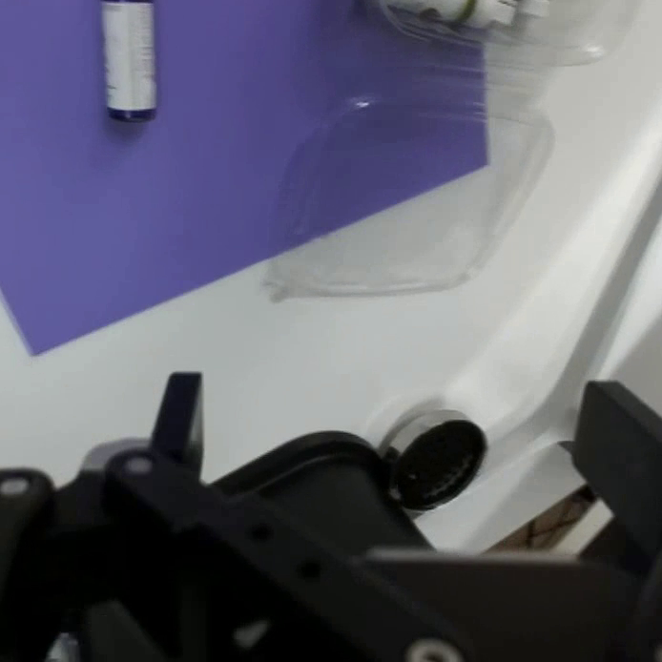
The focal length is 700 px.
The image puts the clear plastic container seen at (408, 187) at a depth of 47.0 centimeters.
